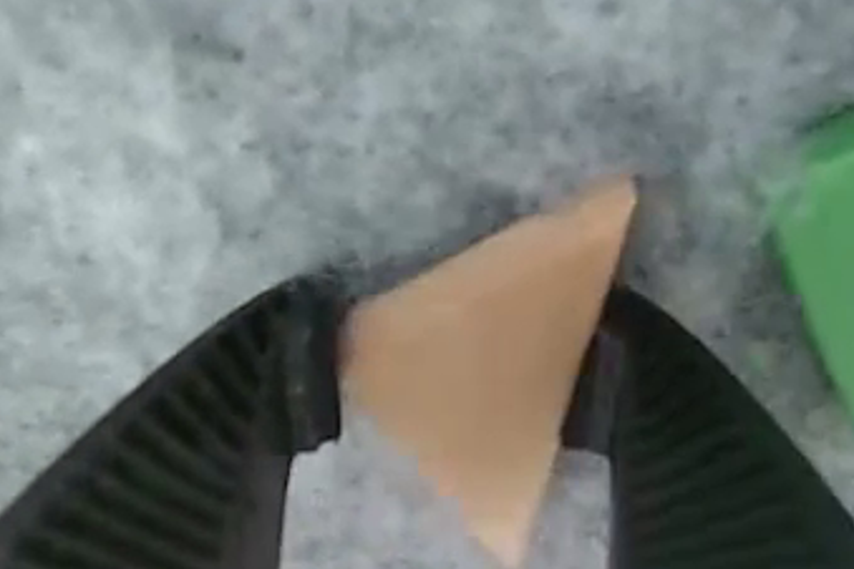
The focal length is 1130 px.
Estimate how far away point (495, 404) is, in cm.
11.2
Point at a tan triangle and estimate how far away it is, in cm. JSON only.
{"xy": [467, 353], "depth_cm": 10.9}
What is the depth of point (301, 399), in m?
0.106
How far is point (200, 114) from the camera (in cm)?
10.9
